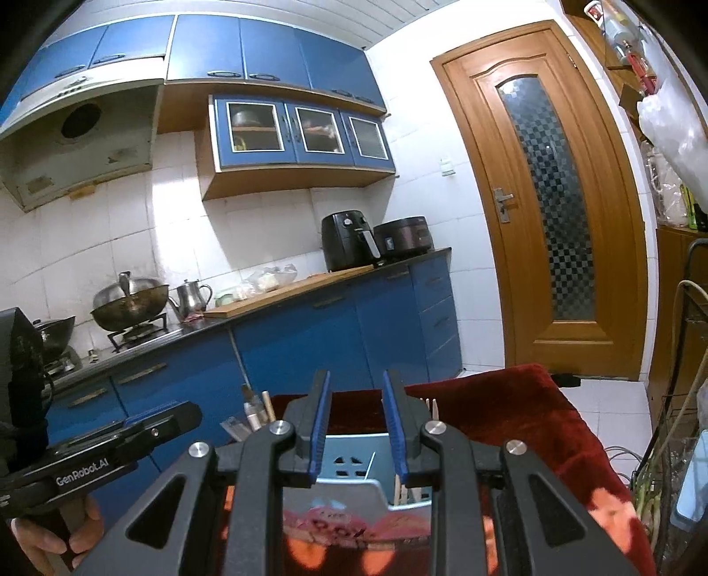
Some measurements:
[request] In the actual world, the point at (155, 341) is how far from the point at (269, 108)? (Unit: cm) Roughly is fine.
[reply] About 108 cm
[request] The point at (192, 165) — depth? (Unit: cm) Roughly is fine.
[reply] About 102 cm
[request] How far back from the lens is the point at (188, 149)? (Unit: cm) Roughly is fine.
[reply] About 99 cm
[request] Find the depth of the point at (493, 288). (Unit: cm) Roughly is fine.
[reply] About 135 cm
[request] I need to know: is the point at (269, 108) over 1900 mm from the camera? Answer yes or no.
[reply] No
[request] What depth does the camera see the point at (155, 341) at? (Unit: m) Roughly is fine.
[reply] About 0.56 m
